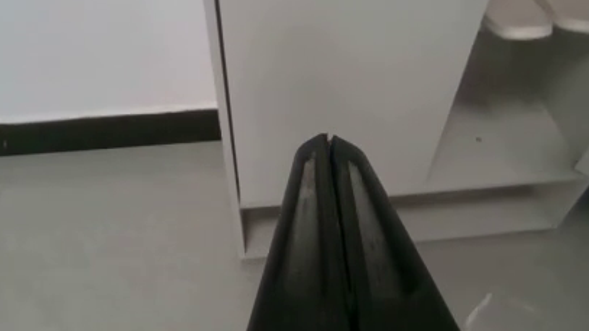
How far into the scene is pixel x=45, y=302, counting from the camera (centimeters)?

69 centimeters.

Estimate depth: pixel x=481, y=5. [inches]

18 inches.

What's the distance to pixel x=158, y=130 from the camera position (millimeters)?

850 millimeters.

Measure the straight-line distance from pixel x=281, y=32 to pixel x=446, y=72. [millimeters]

193 millimeters.

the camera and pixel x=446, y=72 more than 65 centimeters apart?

No.

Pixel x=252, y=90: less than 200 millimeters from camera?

No.

